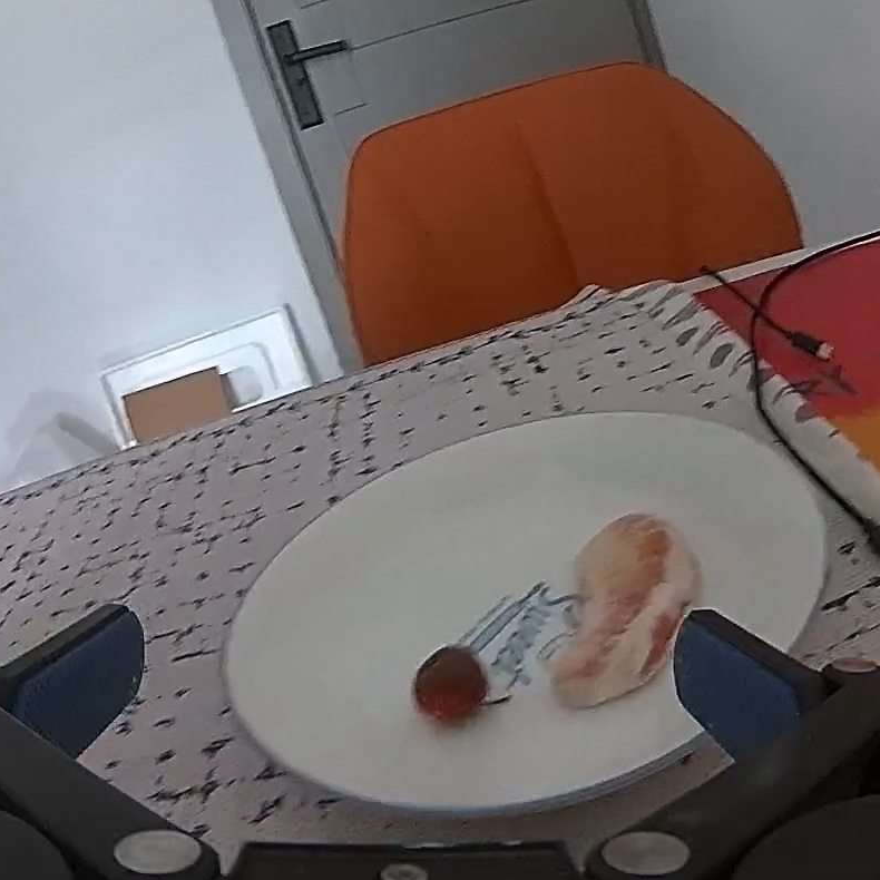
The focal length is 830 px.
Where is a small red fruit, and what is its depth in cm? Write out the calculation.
Pixel: (451, 683)
Endpoints: (417, 705), (482, 667)
Span in the image = √((482 − 417)² + (705 − 667)²) = 75 px
Actual span ≈ 2.4 cm
Depth = focal length × actual span / span in the image = 830 × 2.4 / 75 = 26.6 cm
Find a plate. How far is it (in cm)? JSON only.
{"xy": [716, 482], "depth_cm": 29.1}
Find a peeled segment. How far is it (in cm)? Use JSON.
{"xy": [627, 610], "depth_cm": 25.3}
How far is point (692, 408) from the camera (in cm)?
40.1
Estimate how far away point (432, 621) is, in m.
0.308
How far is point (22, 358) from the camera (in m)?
1.819
